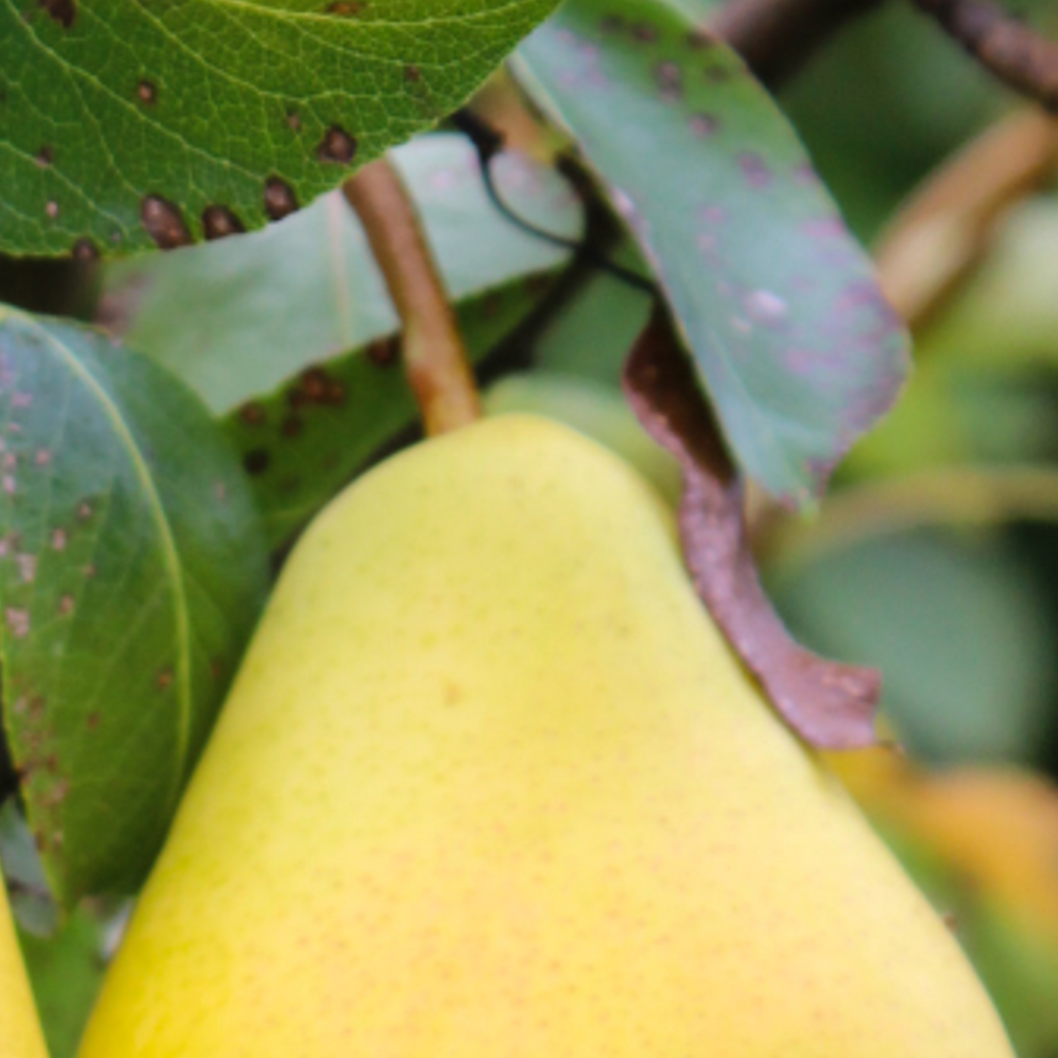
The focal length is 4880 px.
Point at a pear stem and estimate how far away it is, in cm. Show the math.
Pixel: (417, 300)
Edge pixels: (373, 162), (461, 429)
Size in pixels = sqrt((461 - 373)**2 + (429 - 162)**2) = 281 px
Real size ~ 2.1 cm
Distance = focal length * real size / size in pixels = 4880 * 2.1 / 281 = 36.5 cm
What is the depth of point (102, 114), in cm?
31.5
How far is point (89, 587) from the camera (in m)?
0.337
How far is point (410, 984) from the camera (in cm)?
32.0
